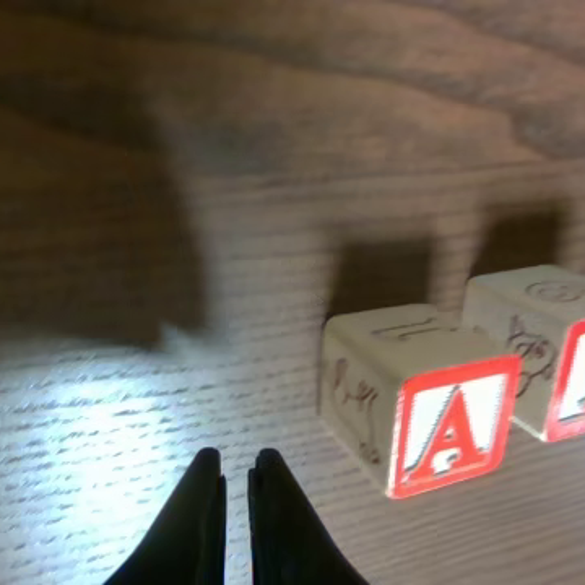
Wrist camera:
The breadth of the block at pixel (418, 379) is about 4.1 cm.
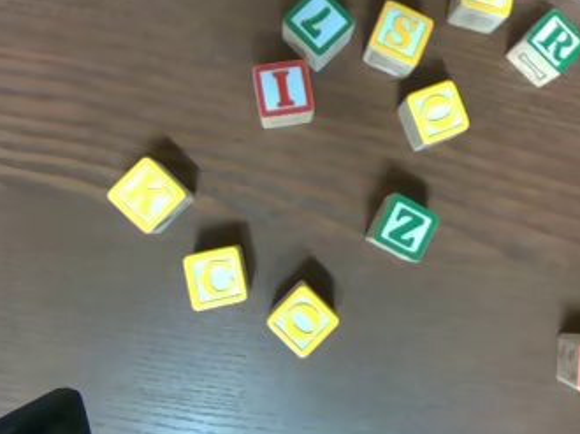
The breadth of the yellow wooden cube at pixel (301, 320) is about 3.1 cm.
